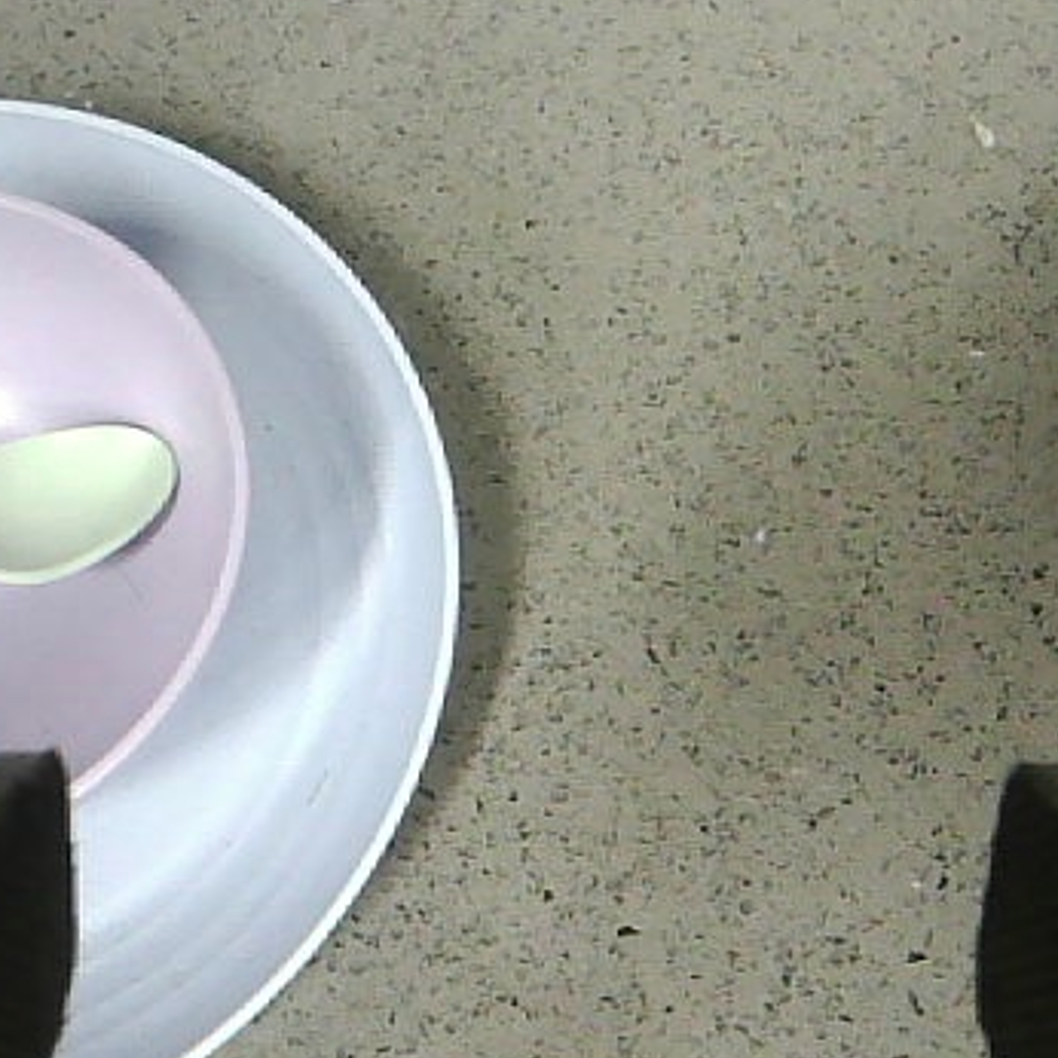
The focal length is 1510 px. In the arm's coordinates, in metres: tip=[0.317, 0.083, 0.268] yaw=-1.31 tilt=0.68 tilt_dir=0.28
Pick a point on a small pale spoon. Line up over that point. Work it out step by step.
Small pale spoon: pixel (32, 509)
Going straight down, the gripper lands at: (532, 928)
Gap right in the image ≈ -0.106 m
Gap up in the image ≈ 0.082 m
Image right, in the arm's axes = (cos(yaw), sin(yaw)) = (cos(-1.31), sin(-1.31)) = (0.258, -0.966)
Image up, in the arm's axes = (-sin(yaw), cos(yaw)) = (0.966, 0.258)
Move = gap right * image right + gap up * image up = -0.106 * (0.258, -0.966) + 0.082 * (0.966, 0.258) = (0.052, 0.124) m
Target = tip + move = (0.317, 0.083) + (0.052, 0.124) = (0.369, 0.207) m
Distance to move = sqrt(0.052^2 + 0.124^2) = 0.134 m
Lined up already (within 0.02 m)? 0.134 >= 0.02, so no
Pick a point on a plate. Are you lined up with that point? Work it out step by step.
Plate: pixel (233, 836)
Going straight down, the gripper lands at: (532, 928)
Gap right in the image ≈ -0.062 m
Gap up in the image ≈ 0.017 m
Image right, in the arm's axes = (cos(yaw), sin(yaw)) = (cos(-1.31), sin(-1.31)) = (0.258, -0.966)
Image up, in the arm's axes = (-sin(yaw), cos(yaw)) = (0.966, 0.258)
Move = gap right * image right + gap up * image up = -0.062 * (0.258, -0.966) + 0.017 * (0.966, 0.258) = (0.000, 0.064) m
Target = tip + move = (0.317, 0.083) + (0.000, 0.064) = (0.317, 0.147) m
Distance to move = sqrt(0.000^2 + 0.064^2) = 0.064 m
Lined up (within 0.02 m)? 0.064 >= 0.02, so no
